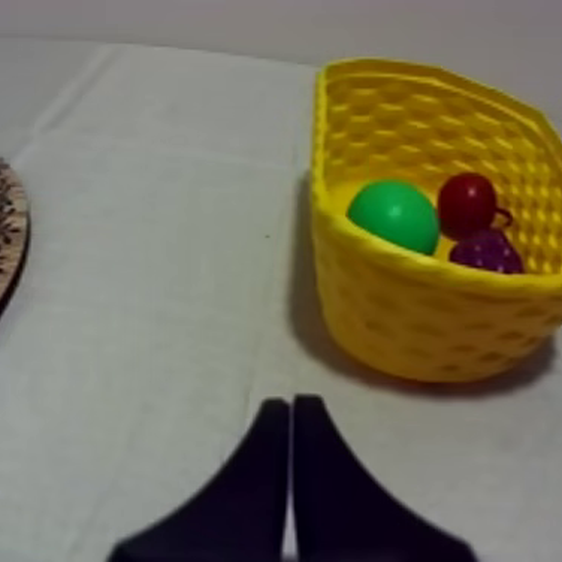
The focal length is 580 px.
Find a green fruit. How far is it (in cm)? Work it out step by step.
Location: (393, 212)
Endpoints: (358, 194), (439, 230)
Size in the image = √((439 − 358)² + (230 − 194)²) = 89 px
Real size ≈ 5.7 cm
Depth = focal length × real size / size in the image = 580 × 5.7 / 89 = 37.1 cm
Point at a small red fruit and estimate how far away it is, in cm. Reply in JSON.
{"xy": [467, 198], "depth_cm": 41.4}
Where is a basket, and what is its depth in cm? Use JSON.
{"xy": [438, 320], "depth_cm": 28.0}
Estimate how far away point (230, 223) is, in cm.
40.8
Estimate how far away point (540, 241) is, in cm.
37.6
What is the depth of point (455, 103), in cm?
41.9
